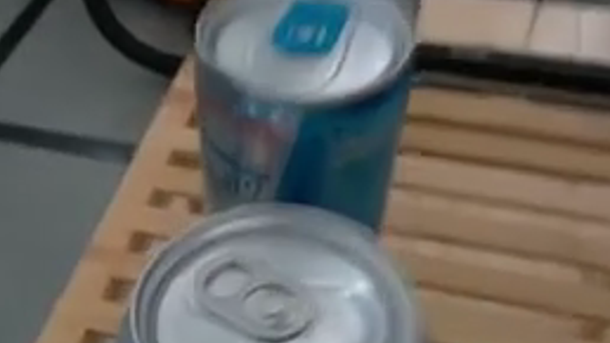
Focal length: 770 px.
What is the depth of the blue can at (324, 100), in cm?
18.1
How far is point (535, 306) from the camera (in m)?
0.290
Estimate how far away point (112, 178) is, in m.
1.877
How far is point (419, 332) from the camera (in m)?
0.144
